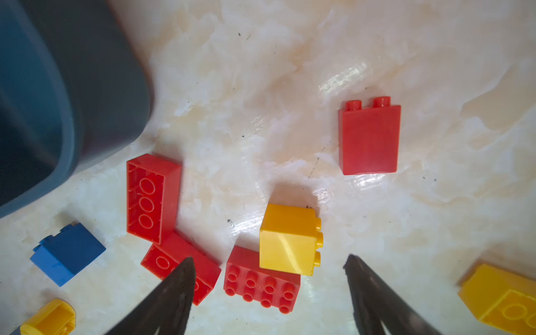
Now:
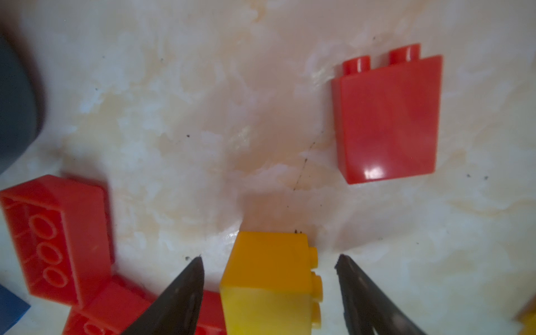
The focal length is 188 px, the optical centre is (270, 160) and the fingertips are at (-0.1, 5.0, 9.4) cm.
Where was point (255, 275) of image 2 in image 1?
[282, 226]
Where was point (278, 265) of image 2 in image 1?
[296, 222]
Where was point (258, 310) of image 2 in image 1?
[281, 247]
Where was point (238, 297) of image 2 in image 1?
[271, 238]
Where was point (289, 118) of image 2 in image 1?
[309, 130]
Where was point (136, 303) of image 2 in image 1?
[190, 249]
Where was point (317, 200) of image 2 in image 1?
[323, 186]
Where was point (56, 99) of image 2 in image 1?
[160, 105]
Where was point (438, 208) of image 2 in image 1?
[404, 198]
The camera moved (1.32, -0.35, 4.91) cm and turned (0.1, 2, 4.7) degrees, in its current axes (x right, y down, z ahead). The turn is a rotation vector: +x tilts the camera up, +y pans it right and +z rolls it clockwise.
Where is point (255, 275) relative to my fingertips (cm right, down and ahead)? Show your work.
In image 1: (282, 226)
Lens distortion: small
Without the rotation = (282, 226) rotated by (-0.1, -2, -4.7) degrees = (281, 225)
Parallax in y = 225 − 275 = -50 px
Pixels from centre = 225 − 160 = 65 px
Depth = (focal length × move down − pixels from centre × move ahead) / parallax = (188 × (-0.35) − 65 × 4.91) / (-50) = (-65.8 − 319.15) / (-50) = -384.95 / (-50) = 7.7 cm
Right of the camera ≈ -0.6 cm
Down from the camera ≈ 4.4 cm
From the fingertips = (right, down, depth) − fingertips = (-0.6, 4.4, 7.7) − (-0.1, 5.0, 9.4) = (-0.5, -0.6, -1.7) cm
Would the fingertips close on that exact spot? maybe
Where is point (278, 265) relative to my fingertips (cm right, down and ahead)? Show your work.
In image 1: (296, 222)
Lens distortion: small
Without the rotation = (296, 222) rotated by (-0.1, -2, -4.7) degrees = (294, 220)
Parallax in y = 220 − 265 = -45 px
Pixels from centre = 220 − 160 = 60 px
Depth = (focal length × move down − pixels from centre × move ahead) / parallax = (188 × (-0.35) − 60 × 4.91) / (-45) = (-65.8 − 294.6) / (-45) = -360.4 / (-45) = 8.0 cm
Right of the camera ≈ 0.3 cm
Down from the camera ≈ 4.2 cm
From the fingertips = (right, down, depth) − fingertips = (0.3, 4.2, 8.0) − (-0.1, 5.0, 9.4) = (0.4, -0.8, -1.4) cm
Would the fingertips close on that exact spot? maybe
